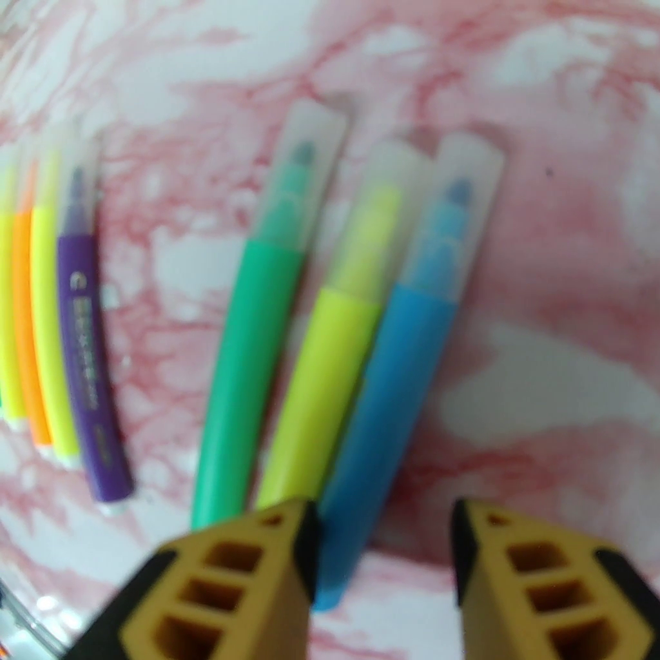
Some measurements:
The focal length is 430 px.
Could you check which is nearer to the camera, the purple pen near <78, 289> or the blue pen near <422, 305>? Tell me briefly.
The blue pen is in front.

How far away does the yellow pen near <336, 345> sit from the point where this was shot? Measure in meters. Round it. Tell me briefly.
Roughly 0.09m.

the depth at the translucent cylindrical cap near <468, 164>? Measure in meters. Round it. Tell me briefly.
Its depth is about 0.10m.

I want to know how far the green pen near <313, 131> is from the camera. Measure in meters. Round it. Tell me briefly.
Estimated at 0.10m.

